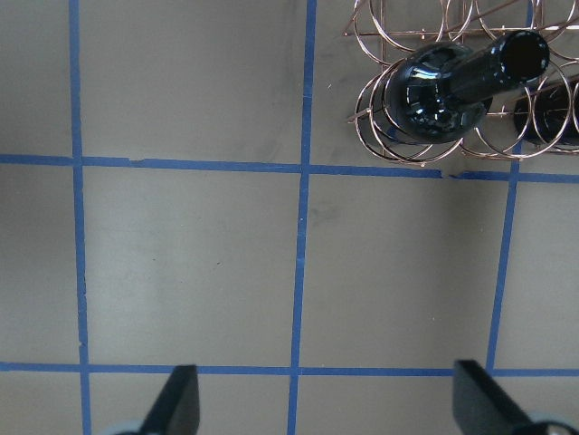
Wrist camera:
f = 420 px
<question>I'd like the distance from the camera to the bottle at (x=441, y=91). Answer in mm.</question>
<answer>~273 mm</answer>
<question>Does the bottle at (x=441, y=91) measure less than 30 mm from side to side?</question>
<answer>no</answer>
